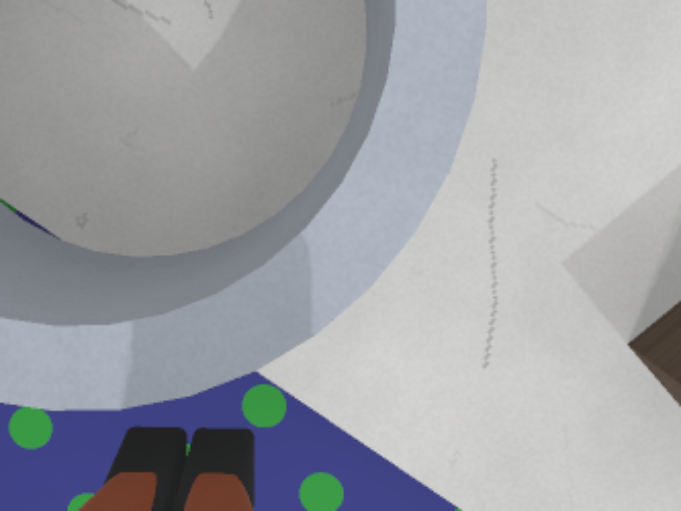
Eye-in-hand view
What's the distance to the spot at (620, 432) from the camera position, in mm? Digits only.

161

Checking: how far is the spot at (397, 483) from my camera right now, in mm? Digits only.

164

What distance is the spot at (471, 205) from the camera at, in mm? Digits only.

154

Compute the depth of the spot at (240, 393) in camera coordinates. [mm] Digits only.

160

